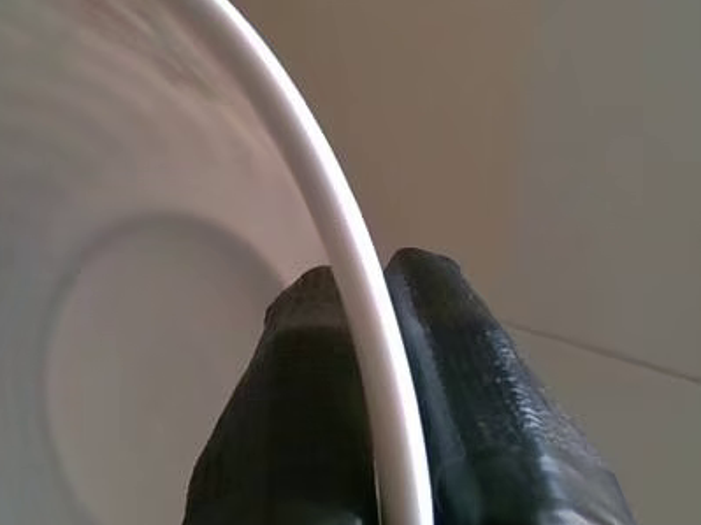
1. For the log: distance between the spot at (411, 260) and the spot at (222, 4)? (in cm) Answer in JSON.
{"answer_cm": 3.4}
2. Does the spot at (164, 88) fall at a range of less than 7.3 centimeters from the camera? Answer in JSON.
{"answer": false}
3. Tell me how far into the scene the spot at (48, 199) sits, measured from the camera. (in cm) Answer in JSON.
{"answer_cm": 12.8}
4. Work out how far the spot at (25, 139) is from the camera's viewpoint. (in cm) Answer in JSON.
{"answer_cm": 12.1}
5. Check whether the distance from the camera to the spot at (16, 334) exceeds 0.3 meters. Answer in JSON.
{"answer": false}
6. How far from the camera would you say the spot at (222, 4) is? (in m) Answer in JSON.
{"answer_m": 0.067}
